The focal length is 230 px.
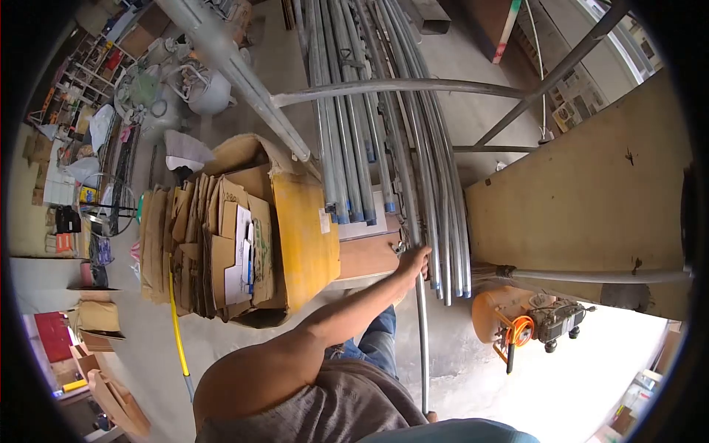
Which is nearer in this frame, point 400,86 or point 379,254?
point 400,86

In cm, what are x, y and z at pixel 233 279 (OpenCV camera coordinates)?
(-28.2, 13.8, 46.5)

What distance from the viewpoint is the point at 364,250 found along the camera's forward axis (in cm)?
115.2

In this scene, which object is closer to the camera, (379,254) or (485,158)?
(379,254)

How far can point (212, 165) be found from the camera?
0.71 m

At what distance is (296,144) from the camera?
55.5 centimetres

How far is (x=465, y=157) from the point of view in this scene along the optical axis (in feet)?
4.12

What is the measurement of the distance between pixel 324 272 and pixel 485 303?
0.86 metres

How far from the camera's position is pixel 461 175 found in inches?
49.79

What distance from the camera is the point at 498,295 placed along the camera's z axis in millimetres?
1024

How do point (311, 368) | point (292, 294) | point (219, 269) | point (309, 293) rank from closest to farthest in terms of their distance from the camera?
point (311, 368) < point (219, 269) < point (292, 294) < point (309, 293)

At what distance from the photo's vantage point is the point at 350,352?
614mm

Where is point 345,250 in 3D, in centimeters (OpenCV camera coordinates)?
(-4.4, 15.7, 117.3)

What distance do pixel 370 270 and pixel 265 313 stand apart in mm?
576

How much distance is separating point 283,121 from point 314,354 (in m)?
0.45

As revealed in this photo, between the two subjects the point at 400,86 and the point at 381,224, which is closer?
the point at 400,86

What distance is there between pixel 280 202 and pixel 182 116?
118.8 cm

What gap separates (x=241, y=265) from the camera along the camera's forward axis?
1.691ft

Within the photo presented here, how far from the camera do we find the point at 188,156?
0.51 metres

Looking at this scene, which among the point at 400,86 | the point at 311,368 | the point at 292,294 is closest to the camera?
the point at 311,368

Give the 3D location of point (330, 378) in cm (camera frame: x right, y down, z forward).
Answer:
(-3.2, 22.0, 25.9)

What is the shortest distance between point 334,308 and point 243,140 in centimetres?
69.0

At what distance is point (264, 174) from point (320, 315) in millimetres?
609
